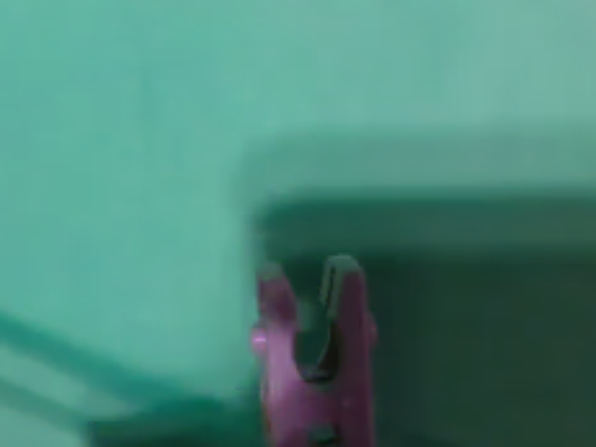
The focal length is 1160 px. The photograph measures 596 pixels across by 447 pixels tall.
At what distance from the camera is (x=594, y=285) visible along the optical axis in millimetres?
328

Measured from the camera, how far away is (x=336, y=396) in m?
0.172

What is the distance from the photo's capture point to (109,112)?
0.306 metres

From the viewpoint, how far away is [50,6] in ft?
0.986

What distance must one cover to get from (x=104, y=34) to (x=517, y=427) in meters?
0.155

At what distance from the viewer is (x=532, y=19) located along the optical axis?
0.315m

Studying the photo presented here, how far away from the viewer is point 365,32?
311mm

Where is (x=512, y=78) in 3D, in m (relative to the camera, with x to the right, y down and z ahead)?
(0.055, -0.038, 0.317)

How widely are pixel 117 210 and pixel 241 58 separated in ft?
0.171

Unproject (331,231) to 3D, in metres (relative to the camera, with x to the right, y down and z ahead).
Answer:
(0.009, 0.002, 0.318)

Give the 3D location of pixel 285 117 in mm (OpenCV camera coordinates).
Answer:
(-3, -28, 312)

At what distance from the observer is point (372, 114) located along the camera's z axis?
314 mm

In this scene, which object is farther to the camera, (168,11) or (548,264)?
(548,264)

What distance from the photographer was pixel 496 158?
1.049 ft

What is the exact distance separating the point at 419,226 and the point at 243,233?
47mm

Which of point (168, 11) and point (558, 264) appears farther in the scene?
point (558, 264)

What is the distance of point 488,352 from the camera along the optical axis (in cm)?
32.8

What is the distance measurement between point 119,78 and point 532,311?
0.127 m

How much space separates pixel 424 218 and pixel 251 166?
0.048 m
